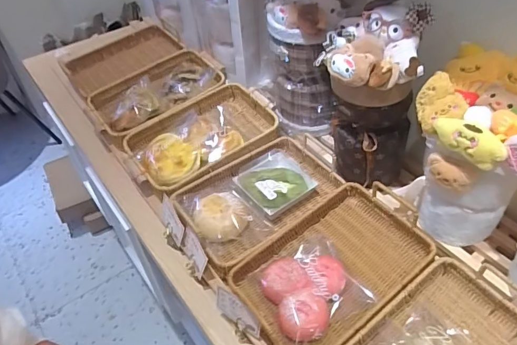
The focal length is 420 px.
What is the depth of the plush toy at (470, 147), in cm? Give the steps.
Endpoints: (435, 119), (503, 161)
True size ≈ 11.2 cm
Apparent size = sqrt((503 - 435)^2 + (161 - 119)^2) = 80 px
Distance = focal length * true size / apparent size = 420 * 11.2 / 80 = 58.8 cm
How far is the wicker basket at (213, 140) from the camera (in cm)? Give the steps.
Endpoints: (132, 176), (266, 105)
True size ≈ 33.3 cm
Apparent size = sqrt((266 - 132)^2 + (176 - 105)^2) = 152 px
Distance = focal length * true size / apparent size = 420 * 33.3 / 152 = 92.0 cm
